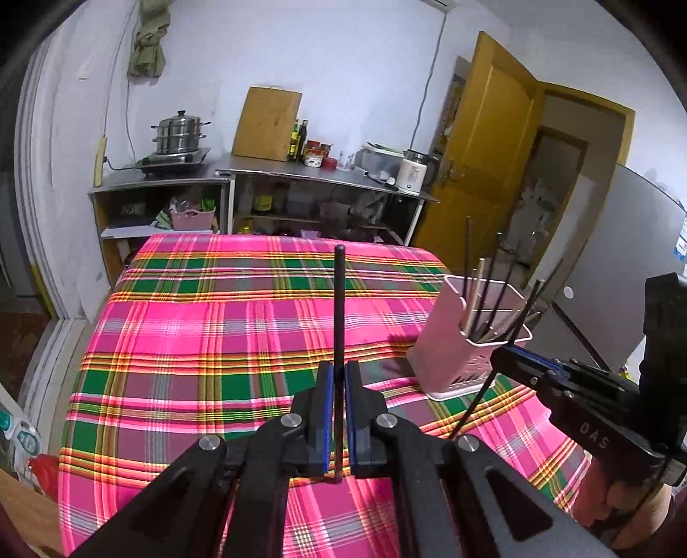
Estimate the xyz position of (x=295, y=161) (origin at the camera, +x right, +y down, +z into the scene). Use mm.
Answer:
(-269, -826, 1403)

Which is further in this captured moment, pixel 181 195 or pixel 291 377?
pixel 181 195

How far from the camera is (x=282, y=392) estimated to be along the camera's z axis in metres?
0.293

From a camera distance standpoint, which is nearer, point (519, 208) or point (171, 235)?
point (171, 235)

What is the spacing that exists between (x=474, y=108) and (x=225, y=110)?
1.478m

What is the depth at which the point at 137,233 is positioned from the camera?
3.259ft

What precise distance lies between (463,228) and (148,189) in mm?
1994

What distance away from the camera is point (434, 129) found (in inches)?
60.11

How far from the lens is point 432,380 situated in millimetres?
332

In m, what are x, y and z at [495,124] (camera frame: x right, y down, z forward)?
(1.012, -1.150, 1.212)

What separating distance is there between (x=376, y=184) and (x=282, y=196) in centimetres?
55.9

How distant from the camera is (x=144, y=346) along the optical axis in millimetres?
278

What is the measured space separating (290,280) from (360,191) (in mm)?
1275

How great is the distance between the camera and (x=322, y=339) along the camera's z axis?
1.221 ft

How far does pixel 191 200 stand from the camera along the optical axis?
41.42 inches

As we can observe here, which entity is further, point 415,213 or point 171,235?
point 415,213

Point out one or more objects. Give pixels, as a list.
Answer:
- slim black round-tipped chopstick (339, 308)

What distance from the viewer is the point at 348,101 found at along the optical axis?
128.1 centimetres
